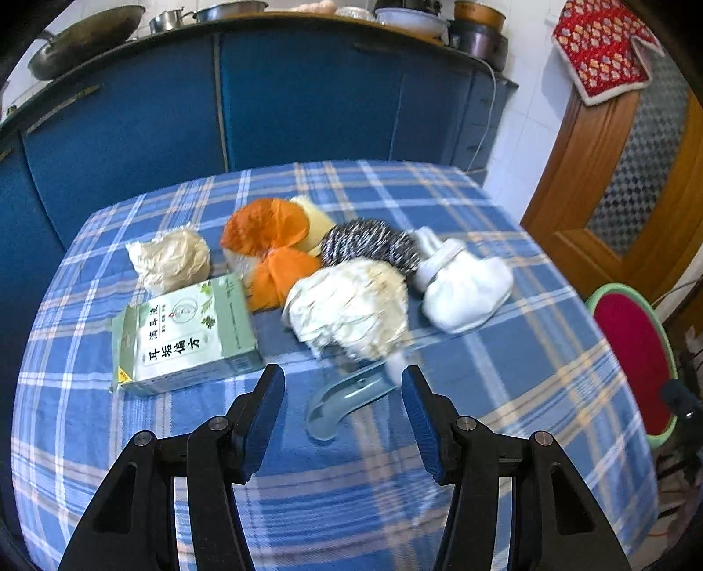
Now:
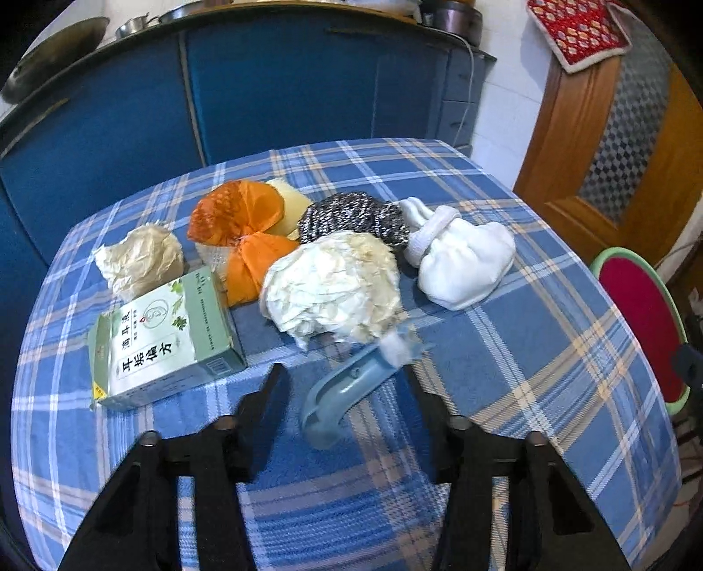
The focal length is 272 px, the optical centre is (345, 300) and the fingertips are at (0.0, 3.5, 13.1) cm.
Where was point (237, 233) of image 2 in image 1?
[265, 245]
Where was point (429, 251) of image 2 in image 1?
[435, 279]
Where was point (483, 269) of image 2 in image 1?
[481, 299]
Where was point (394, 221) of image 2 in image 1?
[407, 250]
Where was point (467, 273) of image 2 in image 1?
[467, 302]
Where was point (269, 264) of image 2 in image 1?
[294, 279]
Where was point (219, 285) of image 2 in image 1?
[245, 290]
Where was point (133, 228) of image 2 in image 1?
[163, 226]
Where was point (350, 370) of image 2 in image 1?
[356, 380]
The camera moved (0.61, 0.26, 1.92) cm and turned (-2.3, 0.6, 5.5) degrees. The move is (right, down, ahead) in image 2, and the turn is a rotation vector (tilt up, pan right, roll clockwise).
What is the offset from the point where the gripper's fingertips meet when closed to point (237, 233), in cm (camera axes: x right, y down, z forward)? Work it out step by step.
In image 1: (265, 245)
Lens distortion: too large to triangulate
Estimated depth ~ 14.0 cm
Right of the camera ~ -6.1 cm
Down from the camera ~ -3.8 cm
Offset = (right, down, depth) - fingertips = (-6.1, -3.8, 14.0) - (0.0, 3.5, 13.1) = (-6.1, -7.3, 0.9) cm
Between the fingers? no
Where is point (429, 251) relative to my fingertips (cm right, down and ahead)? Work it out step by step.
In image 1: (435, 279)
Lens distortion: small
Without the rotation = (435, 279) rotated by (2.3, -0.6, -5.5) degrees = (429, 260)
Parallax in y = 260 - 251 = 9 px, too small to triangulate
Estimated depth ~ 14.6 cm
Right of the camera ~ 4.7 cm
Down from the camera ~ -2.7 cm
Offset = (right, down, depth) - fingertips = (4.7, -2.7, 14.6) - (0.0, 3.5, 13.1) = (4.7, -6.2, 1.5) cm
Between the fingers? no
